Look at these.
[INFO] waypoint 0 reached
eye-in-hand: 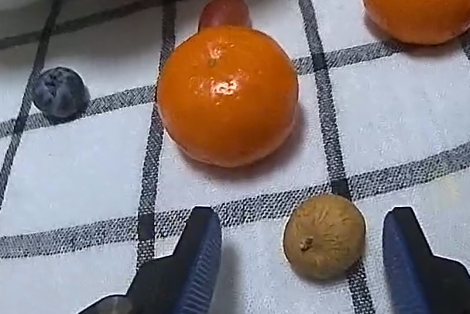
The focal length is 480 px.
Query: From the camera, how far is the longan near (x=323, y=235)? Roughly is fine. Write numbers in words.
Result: One hundred twenty millimetres.
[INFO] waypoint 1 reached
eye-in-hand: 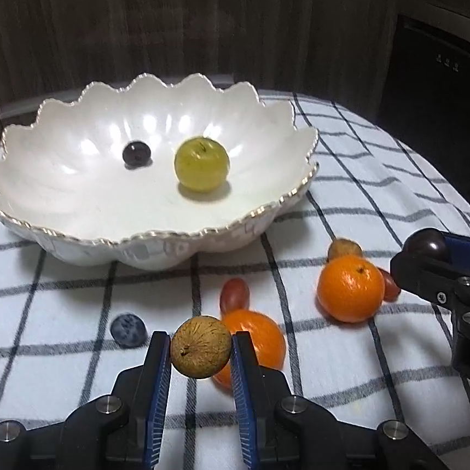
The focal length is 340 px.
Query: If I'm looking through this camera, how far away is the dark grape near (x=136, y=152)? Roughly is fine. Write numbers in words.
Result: Three hundred nineteen millimetres.
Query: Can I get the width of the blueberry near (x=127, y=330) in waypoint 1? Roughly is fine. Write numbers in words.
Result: Twenty-one millimetres.
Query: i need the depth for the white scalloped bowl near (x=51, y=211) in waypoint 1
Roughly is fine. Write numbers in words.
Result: Two hundred seventy-four millimetres.
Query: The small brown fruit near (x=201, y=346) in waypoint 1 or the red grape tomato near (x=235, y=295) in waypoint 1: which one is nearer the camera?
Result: The small brown fruit.
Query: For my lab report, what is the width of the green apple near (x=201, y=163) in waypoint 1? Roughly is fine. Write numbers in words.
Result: Forty-seven millimetres.
